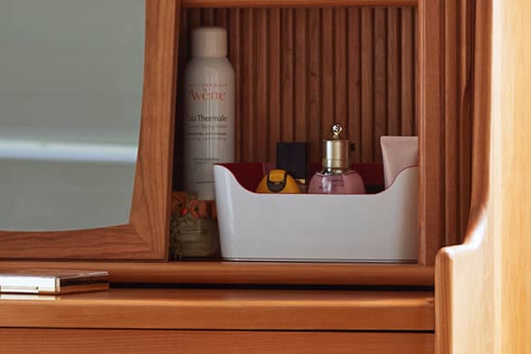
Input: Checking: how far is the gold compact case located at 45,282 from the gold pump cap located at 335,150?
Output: 0.32m.
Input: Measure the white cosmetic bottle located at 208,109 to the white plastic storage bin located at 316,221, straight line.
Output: 0.17m.
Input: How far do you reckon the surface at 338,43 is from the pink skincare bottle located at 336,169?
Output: 0.17m.
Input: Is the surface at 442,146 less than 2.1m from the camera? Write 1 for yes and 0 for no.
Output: 1
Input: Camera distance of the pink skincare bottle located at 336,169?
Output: 1.57m.
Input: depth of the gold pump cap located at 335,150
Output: 1.57m.
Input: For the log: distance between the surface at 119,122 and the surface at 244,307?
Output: 0.25m.
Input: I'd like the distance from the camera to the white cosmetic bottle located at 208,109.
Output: 1.63m.
